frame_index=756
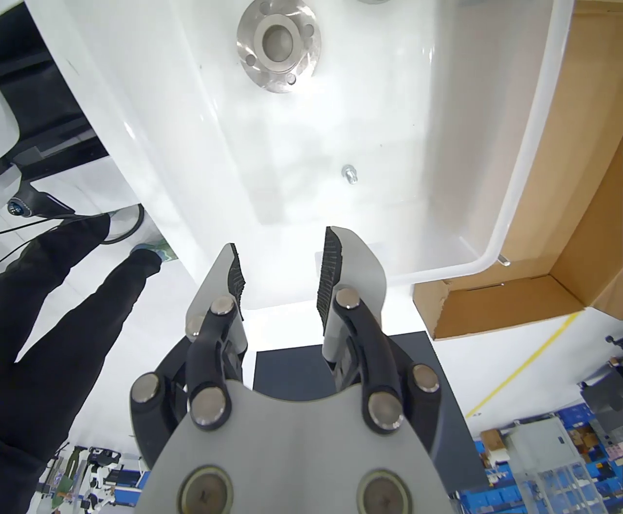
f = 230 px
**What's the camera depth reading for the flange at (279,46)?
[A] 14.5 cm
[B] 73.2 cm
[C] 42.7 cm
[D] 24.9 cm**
[A]

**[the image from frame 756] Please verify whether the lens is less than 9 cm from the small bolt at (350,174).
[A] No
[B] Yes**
[A]

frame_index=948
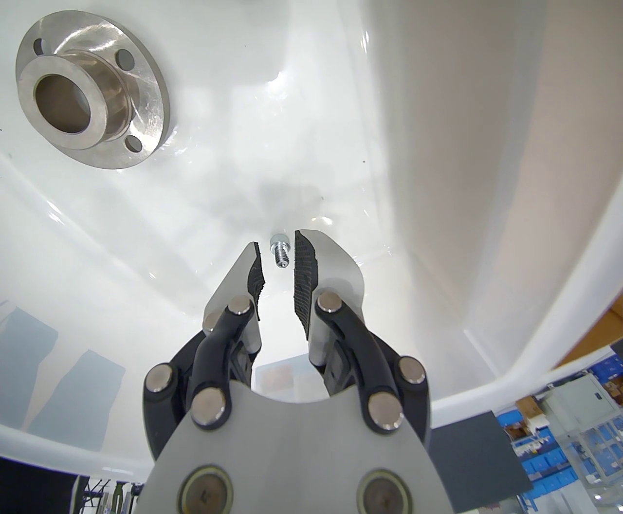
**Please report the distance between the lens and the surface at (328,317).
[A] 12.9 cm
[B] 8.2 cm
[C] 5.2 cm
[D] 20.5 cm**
[B]

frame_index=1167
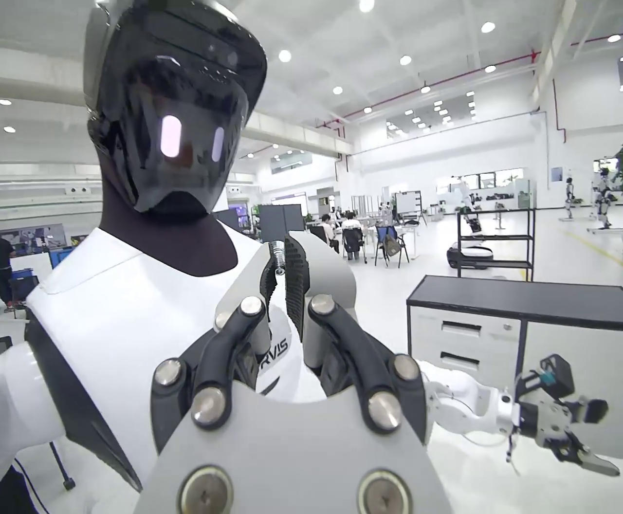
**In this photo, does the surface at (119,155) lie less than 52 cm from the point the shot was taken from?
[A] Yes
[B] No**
[A]

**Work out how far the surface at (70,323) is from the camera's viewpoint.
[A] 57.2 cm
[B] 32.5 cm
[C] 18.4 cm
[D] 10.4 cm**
[C]

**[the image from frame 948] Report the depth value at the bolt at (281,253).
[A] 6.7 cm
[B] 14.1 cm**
[B]

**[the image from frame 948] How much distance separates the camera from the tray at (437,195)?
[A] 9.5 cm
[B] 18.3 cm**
[A]

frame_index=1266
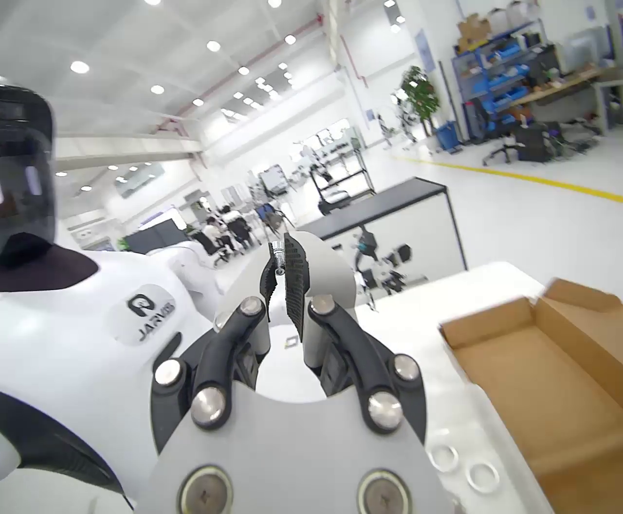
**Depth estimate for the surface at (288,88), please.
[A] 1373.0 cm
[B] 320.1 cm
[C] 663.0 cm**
[C]

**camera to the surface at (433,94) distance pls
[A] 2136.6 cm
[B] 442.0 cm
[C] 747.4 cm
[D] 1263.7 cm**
[B]

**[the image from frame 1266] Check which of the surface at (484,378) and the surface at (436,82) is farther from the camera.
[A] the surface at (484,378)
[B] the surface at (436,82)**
[B]

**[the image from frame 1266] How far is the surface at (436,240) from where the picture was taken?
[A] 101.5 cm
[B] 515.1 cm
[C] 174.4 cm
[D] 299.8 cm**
[A]

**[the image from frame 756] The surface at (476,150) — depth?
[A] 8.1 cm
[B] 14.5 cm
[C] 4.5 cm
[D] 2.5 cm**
[B]

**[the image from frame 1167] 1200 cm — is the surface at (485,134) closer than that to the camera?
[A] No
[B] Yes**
[B]

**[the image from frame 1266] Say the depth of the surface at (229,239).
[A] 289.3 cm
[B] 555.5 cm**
[B]

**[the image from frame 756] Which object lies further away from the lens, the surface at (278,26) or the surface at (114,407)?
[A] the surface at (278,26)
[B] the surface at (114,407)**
[B]

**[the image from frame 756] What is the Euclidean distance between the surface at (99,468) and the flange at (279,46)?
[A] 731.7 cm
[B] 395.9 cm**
[A]

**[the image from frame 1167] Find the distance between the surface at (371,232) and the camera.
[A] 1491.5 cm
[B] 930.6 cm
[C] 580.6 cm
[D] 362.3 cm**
[C]

